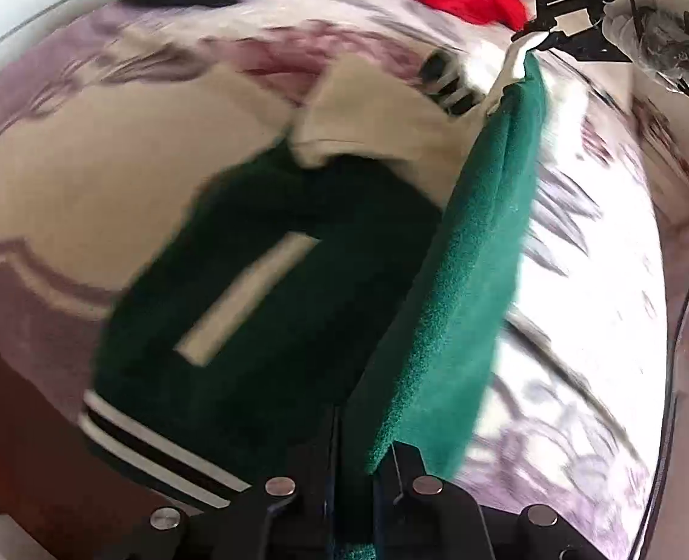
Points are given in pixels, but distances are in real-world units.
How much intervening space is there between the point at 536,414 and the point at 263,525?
411mm

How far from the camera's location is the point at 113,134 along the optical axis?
1.250ft

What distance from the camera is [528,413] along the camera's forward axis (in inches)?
14.68

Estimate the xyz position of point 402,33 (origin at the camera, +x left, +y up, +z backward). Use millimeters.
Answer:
(-126, 561, -709)

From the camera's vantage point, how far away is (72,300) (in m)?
0.288

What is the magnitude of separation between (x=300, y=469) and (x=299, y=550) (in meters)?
0.025

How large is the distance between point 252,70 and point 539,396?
0.603 m

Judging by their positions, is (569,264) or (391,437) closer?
(391,437)

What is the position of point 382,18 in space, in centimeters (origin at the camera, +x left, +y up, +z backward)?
(-8.5, 62.2, -72.6)

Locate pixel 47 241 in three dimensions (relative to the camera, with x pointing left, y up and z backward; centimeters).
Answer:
(31.3, 4.8, -30.3)

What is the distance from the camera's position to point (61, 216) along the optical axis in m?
0.318

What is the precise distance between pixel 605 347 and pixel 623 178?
58.1 centimetres

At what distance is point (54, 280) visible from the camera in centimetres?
29.0

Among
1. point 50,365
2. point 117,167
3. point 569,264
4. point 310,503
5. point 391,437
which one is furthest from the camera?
point 569,264

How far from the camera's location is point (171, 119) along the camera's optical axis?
41.3 centimetres

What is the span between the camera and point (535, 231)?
0.513m

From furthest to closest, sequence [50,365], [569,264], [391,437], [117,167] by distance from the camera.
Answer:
[569,264]
[117,167]
[50,365]
[391,437]

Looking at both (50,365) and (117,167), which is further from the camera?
(117,167)

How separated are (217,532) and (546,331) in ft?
1.547

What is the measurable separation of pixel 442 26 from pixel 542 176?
1.818ft

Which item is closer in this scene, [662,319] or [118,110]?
[118,110]

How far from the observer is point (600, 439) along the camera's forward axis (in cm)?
38.6

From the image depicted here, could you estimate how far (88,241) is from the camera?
317 mm
